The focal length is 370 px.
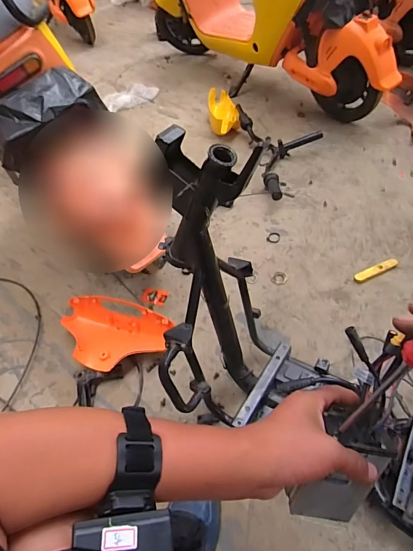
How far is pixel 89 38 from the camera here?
243.1cm

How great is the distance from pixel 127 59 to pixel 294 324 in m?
2.116

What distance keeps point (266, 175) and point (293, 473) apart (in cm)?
116.2

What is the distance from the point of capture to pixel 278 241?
1185 mm

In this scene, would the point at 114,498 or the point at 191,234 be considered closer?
the point at 114,498

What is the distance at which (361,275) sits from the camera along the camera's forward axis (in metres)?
1.053

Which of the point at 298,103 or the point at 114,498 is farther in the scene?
the point at 298,103

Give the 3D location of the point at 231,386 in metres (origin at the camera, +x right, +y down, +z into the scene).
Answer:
(0.060, 0.263, 0.883)

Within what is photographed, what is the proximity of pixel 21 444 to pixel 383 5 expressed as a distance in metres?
2.233

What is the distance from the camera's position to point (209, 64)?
2148 mm

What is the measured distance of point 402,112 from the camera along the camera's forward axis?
1.577m

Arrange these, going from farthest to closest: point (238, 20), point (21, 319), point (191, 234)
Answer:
point (238, 20) → point (21, 319) → point (191, 234)

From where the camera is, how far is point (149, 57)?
229.1 centimetres

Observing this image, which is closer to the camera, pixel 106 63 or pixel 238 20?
pixel 238 20

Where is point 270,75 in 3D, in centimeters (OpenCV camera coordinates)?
(32.7, -103.1, 191.5)

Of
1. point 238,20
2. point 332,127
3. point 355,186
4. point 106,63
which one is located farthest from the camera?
point 106,63

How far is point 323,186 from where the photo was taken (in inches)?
52.79

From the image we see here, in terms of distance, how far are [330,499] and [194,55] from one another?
96.16 inches

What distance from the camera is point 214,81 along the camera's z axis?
6.504 ft

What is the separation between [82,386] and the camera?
86.8 cm

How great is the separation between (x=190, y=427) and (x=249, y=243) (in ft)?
3.030

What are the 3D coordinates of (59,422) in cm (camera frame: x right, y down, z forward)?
(-11.5, 11.5, 29.1)

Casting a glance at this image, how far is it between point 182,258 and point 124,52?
7.465 ft
